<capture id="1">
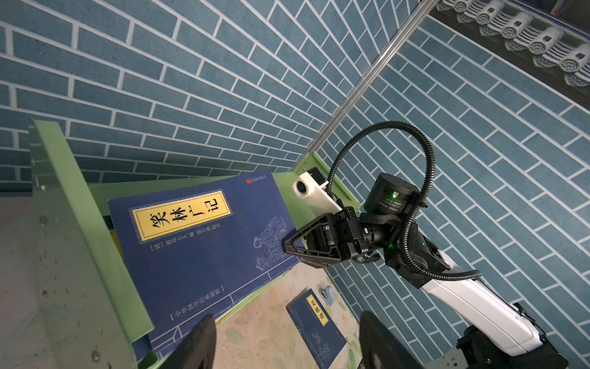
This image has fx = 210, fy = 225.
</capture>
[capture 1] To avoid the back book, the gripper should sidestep right.
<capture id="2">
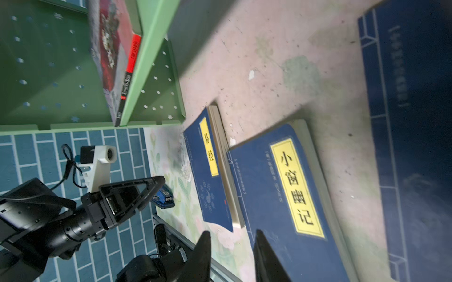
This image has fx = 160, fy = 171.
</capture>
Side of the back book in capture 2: left.
